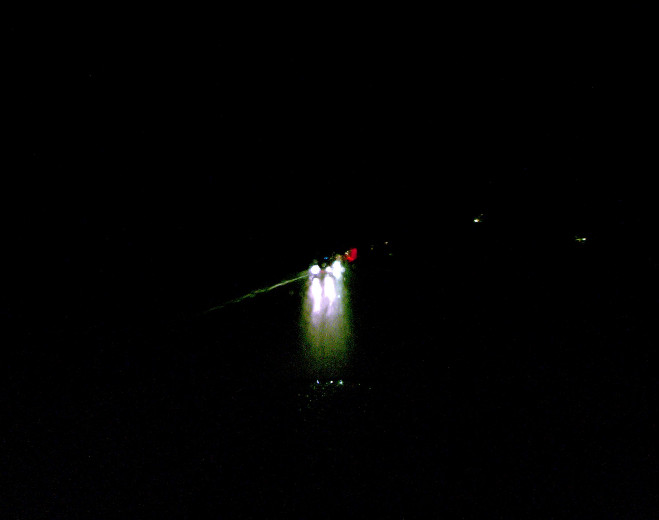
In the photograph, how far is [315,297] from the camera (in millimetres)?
10821

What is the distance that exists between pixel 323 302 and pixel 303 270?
25.8 m

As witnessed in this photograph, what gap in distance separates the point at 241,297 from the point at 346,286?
253 inches

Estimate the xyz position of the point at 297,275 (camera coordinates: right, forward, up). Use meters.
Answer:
(-3.85, 26.71, -1.49)

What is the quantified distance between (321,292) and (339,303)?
12.0 feet

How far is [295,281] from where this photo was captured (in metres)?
20.6

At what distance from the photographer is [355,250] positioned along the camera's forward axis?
79.9m

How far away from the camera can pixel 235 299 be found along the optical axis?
10771mm

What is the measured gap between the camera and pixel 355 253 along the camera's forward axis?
79873mm

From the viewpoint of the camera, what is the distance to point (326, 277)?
2281cm

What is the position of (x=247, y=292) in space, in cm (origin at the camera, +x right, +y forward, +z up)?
(-484, 1350, -176)

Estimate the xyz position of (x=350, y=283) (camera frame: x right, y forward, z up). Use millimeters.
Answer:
(1429, 16365, -1478)

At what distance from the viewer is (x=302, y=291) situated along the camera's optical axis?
1317cm

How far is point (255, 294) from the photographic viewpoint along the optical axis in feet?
39.7

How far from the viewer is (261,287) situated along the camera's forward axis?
16.6 m
